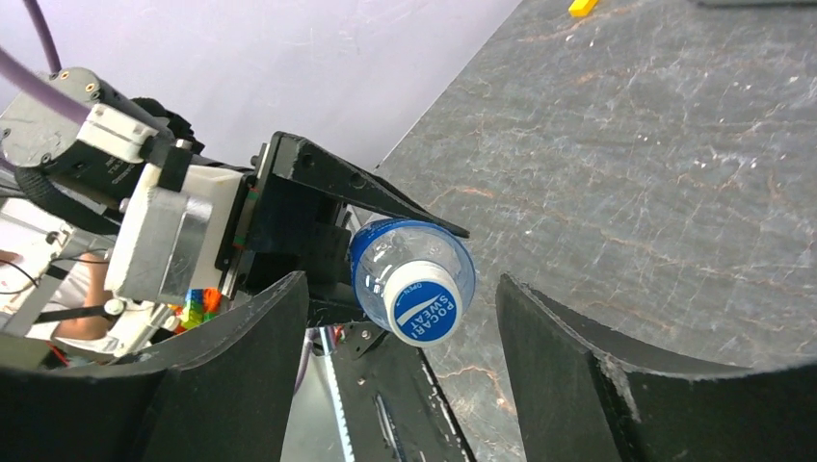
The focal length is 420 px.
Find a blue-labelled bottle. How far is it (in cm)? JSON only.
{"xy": [412, 265], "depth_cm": 17.3}
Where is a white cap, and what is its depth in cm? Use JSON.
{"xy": [421, 294], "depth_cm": 15.9}
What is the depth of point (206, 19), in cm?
61.2
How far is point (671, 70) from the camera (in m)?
0.385
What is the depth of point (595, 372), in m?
0.070
